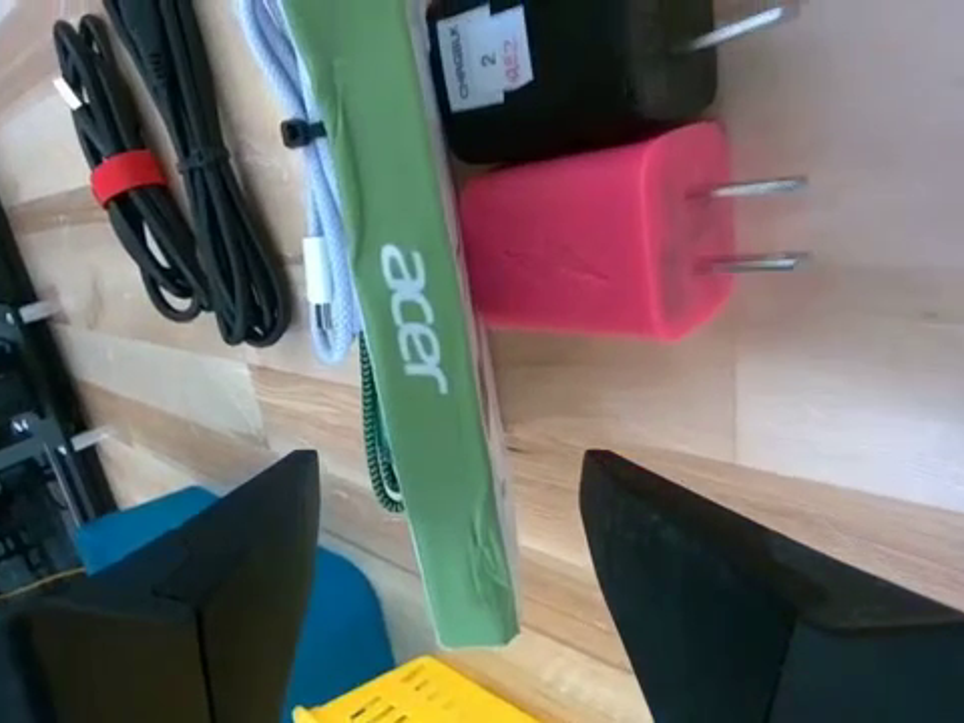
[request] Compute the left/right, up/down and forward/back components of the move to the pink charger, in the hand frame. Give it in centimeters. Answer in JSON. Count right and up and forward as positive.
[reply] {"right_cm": 2.3, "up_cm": 4.0, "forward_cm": 1.1}
